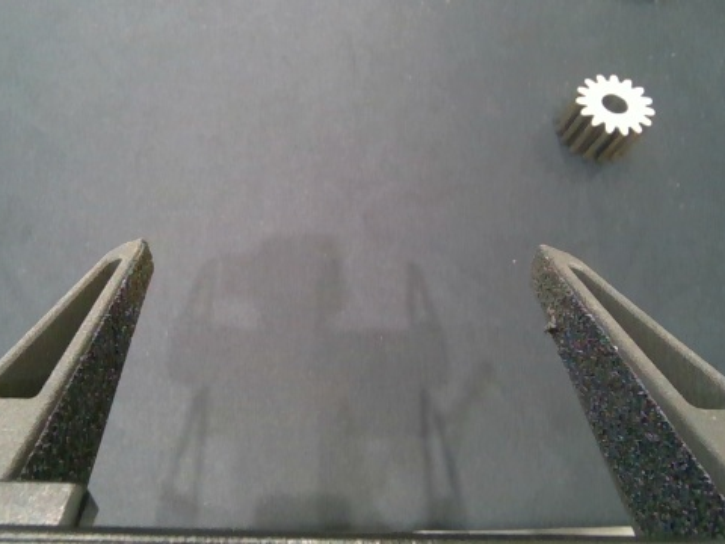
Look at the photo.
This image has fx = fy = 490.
Width across the small silver planetary gear, please. Measure in cm. A rough figure will do. Just the number.
5
In this picture, how far from the camera is the small silver planetary gear? Measure in cm. A rough figure will do. Just the number.
27
